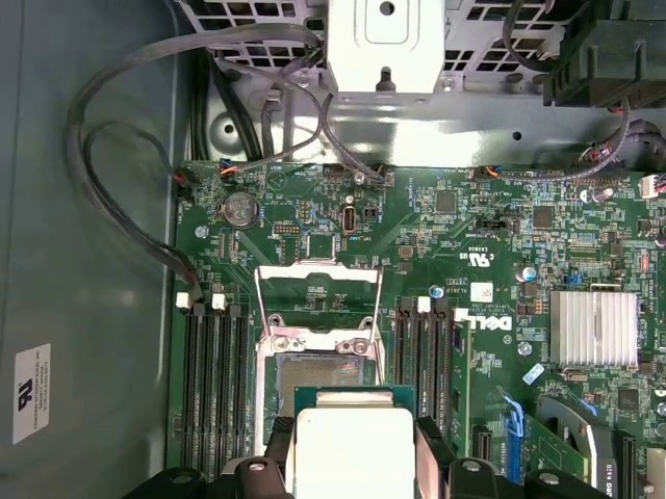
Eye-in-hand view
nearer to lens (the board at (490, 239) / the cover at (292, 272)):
the cover
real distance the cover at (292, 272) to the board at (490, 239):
12.5 centimetres
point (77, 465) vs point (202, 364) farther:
point (202, 364)
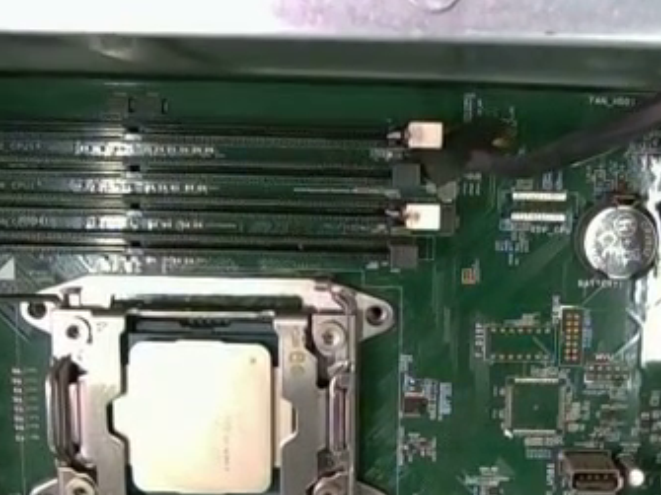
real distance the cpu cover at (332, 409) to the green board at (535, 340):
6.0 centimetres
